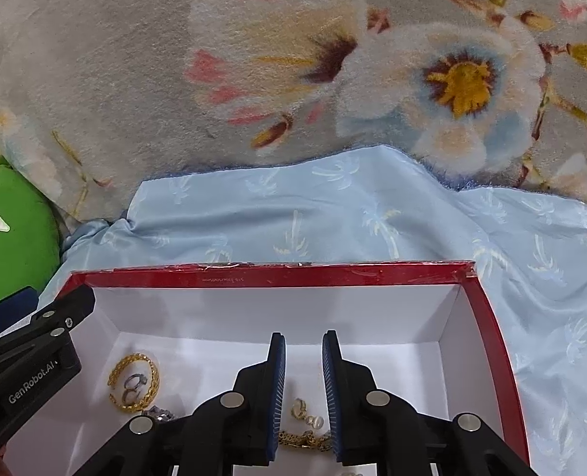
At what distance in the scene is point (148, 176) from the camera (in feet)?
1.18

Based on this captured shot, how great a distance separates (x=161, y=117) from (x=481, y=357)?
0.36 metres

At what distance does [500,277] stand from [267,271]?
0.598 ft

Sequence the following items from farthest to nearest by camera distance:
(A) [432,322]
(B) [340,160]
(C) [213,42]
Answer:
(B) [340,160] > (C) [213,42] > (A) [432,322]

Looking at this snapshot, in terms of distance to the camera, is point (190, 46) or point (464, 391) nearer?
point (464, 391)

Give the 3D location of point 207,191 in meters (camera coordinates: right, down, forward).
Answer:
(-0.098, -0.055, 0.331)

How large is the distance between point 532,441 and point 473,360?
0.309 ft

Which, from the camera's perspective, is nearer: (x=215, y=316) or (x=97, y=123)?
(x=215, y=316)

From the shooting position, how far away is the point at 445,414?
0.535ft

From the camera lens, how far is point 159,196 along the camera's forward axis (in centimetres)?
34.6

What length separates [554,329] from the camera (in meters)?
0.17

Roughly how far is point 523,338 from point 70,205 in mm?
614

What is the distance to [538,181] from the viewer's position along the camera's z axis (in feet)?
0.88

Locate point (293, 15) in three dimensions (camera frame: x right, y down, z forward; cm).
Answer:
(-0.2, -18.6, 19.7)

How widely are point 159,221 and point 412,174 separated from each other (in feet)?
0.94

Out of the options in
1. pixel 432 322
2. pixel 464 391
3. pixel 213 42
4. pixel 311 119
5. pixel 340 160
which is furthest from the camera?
pixel 340 160

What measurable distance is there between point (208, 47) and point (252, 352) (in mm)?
275

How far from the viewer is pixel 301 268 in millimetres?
182

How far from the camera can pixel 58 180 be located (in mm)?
359

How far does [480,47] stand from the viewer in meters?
0.18

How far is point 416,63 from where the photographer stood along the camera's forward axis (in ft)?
0.70

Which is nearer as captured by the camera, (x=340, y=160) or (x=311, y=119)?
(x=311, y=119)

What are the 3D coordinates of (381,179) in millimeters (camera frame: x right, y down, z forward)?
(84, -58, 277)
